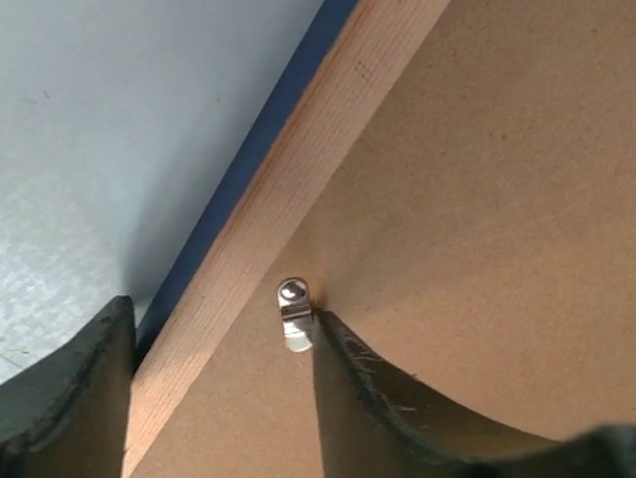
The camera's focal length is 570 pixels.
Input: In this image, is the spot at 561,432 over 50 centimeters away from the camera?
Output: No
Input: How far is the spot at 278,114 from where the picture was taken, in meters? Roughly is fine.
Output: The range from the camera to the spot at 278,114 is 0.12 meters.
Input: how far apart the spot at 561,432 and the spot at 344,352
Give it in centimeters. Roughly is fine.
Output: The distance from the spot at 561,432 to the spot at 344,352 is 13 centimeters.
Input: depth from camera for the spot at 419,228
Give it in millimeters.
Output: The range from the camera to the spot at 419,228 is 149 millimeters.
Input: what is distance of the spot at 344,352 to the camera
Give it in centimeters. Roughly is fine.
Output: Measured from the camera, the spot at 344,352 is 11 centimeters away.
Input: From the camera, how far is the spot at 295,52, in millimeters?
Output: The spot at 295,52 sits 121 millimeters from the camera.
